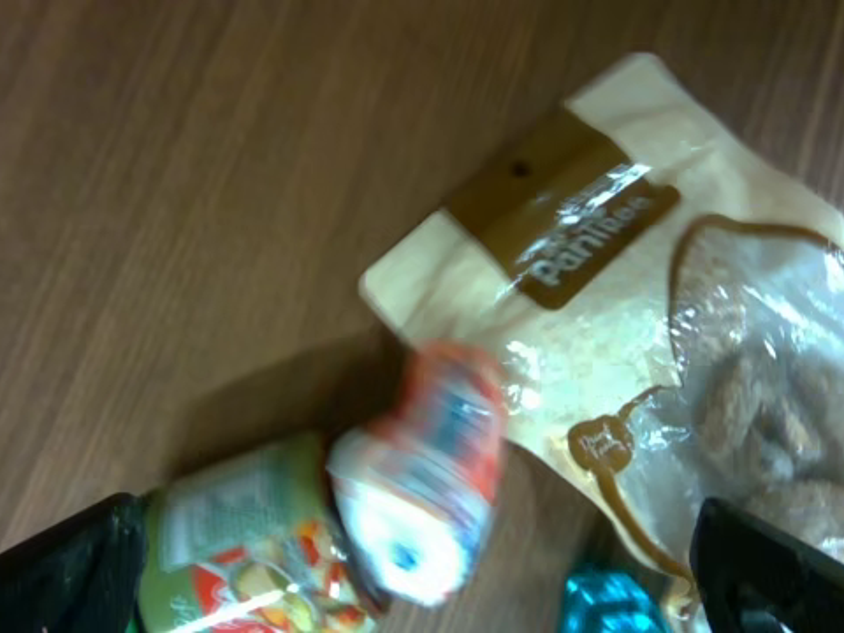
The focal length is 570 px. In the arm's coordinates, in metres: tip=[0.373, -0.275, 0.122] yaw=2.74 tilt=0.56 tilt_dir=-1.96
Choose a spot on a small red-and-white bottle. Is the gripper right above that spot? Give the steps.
Small red-and-white bottle: at (424, 459)
Spot straight below the gripper: (420, 469)
Offset right in the image ≈ 0.001 m
Offset up in the image ≈ 0.003 m
Image right, in the arm's axes = (cos(yaw), sin(yaw)) = (cos(2.74), sin(2.74)) = (-0.920, 0.391)
Image up, in the arm's axes = (-sin(yaw), cos(yaw)) = (-0.391, -0.920)
Move = offset right · image right + offset up · image up = 0.001 · (-0.920, 0.391) + 0.003 · (-0.391, -0.920) = (-0.002, -0.002) m
Goal = tip + move = (0.373, -0.275) + (-0.002, -0.002) = (0.371, -0.277) m
Distance to move = √((-0.002)² + (-0.002)²) = 0.003 m
Lined up (within 0.02 m)? 0.003 < 0.02, so yes
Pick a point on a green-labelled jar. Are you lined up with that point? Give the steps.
Green-labelled jar: at (240, 545)
Spot straight below the gripper: (420, 469)
Offset right in the image ≈ -0.052 m
Offset up in the image ≈ -0.022 m
Image right, in the arm's axes = (cos(yaw), sin(yaw)) = (cos(2.74), sin(2.74)) = (-0.920, 0.391)
Image up, in the arm's axes = (-sin(yaw), cos(yaw)) = (-0.391, -0.920)
Move = offset right · image right + offset up · image up = -0.052 · (-0.920, 0.391) + (-0.022) · (-0.391, -0.920) = (0.056, 0.000) m
Goal = tip + move = (0.373, -0.275) + (0.056, 0.000) = (0.429, -0.275) m
Distance to move = √(0.056² + 0.000²) = 0.056 m
Lined up (within 0.02 m)? 0.056 ≥ 0.02, so no
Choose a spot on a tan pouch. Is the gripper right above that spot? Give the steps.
Tan pouch: at (705, 354)
Spot straight below the gripper: (420, 469)
Offset right in the image ≈ 0.100 m
Offset up in the image ≈ 0.035 m
Image right, in the arm's axes = (cos(yaw), sin(yaw)) = (cos(2.74), sin(2.74)) = (-0.920, 0.391)
Image up, in the arm's axes = (-sin(yaw), cos(yaw)) = (-0.391, -0.920)
Move = offset right · image right + offset up · image up = 0.100 · (-0.920, 0.391) + 0.035 · (-0.391, -0.920) = (-0.106, 0.007) m
Goal = tip + move = (0.373, -0.275) + (-0.106, 0.007) = (0.267, -0.268) m
Distance to move = √((-0.106)² + 0.007²) = 0.106 m
Lined up (within 0.02 m)? 0.106 ≥ 0.02, so no
